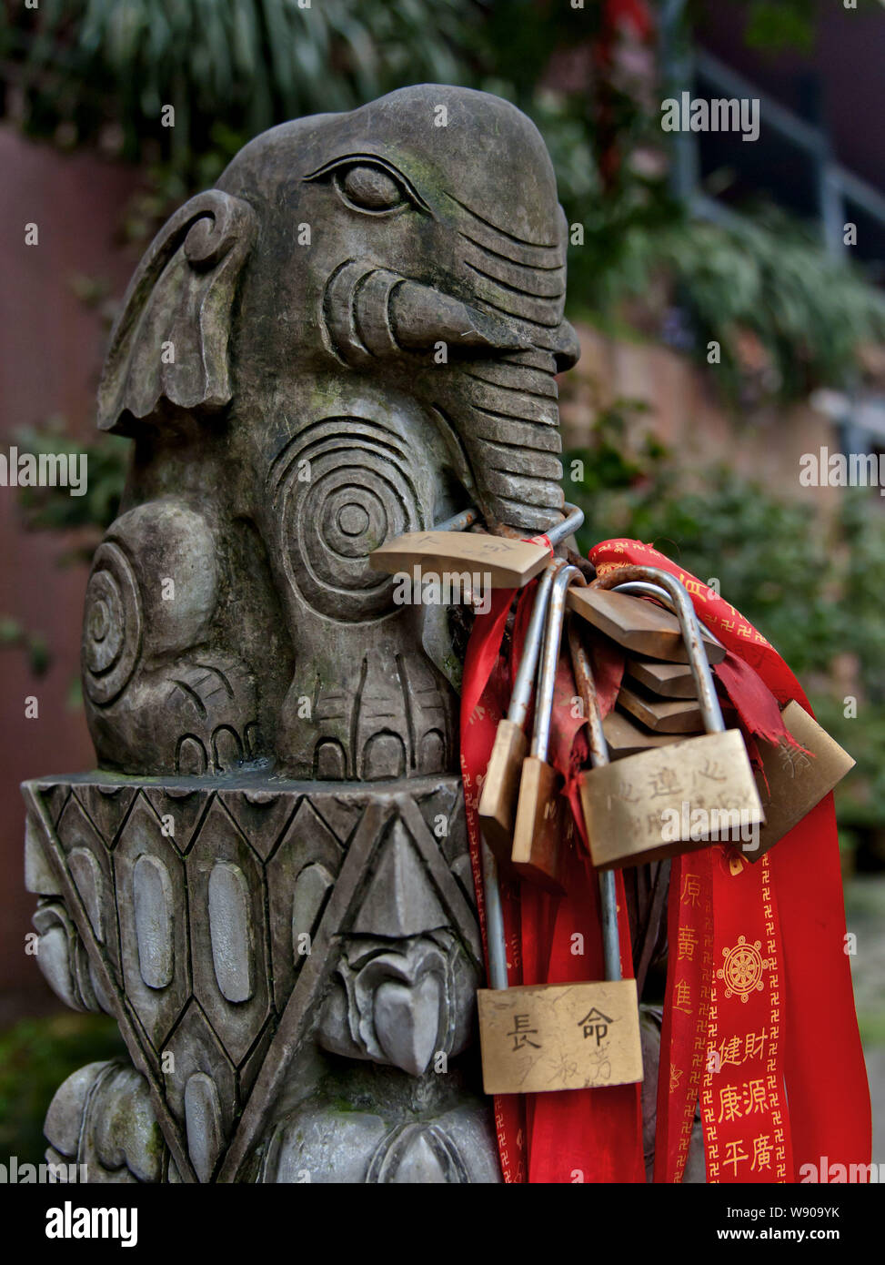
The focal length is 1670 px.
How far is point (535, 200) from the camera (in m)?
0.59
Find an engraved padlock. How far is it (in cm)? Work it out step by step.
Pixel: (538, 773)
Edge pixels: (535, 882), (558, 571)
Size in the image = √((558 - 535)² + (882 - 571)²) = 312 px
Actual size ≈ 9.4 cm
Distance from the camera = focal length · actual size / size in the image = 1670 · 9.4 / 312 = 50.3 cm
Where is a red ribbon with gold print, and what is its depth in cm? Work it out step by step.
Pixel: (758, 966)
Edge pixels: (712, 591), (778, 1178)
Size in the image = √((778 - 712)² + (1178 - 591)²) = 591 px
Actual size ≈ 19.9 cm
Distance from the camera = focal length · actual size / size in the image = 1670 · 19.9 / 591 = 56.2 cm
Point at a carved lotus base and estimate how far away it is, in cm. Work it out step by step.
Pixel: (263, 978)
Edge pixels: (28, 830), (491, 1122)
Size in the image = √((491 - 28)² + (1122 - 830)²) = 547 px
Actual size ≈ 18.3 cm
Distance from the camera = focal length · actual size / size in the image = 1670 · 18.3 / 547 = 55.9 cm
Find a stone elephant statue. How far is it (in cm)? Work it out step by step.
Pixel: (325, 434)
Edge pixels: (198, 773), (447, 90)
Size in the image = √((447 - 198)² + (773 - 90)²) = 727 px
Actual size ≈ 25.5 cm
Distance from the camera = focal length · actual size / size in the image = 1670 · 25.5 / 727 = 58.6 cm
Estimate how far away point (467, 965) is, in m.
0.55
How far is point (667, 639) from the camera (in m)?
0.54
